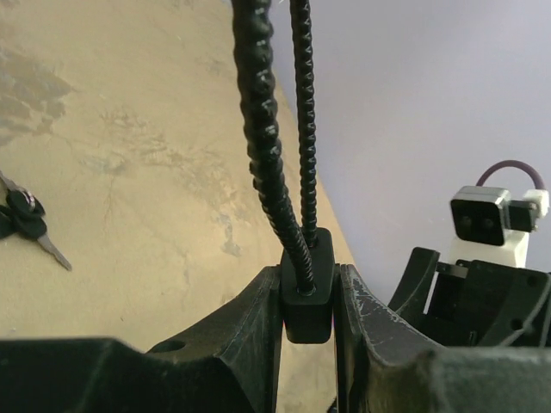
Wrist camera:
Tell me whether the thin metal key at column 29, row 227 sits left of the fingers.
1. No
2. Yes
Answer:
2
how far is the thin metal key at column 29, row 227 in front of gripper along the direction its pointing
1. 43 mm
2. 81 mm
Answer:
2
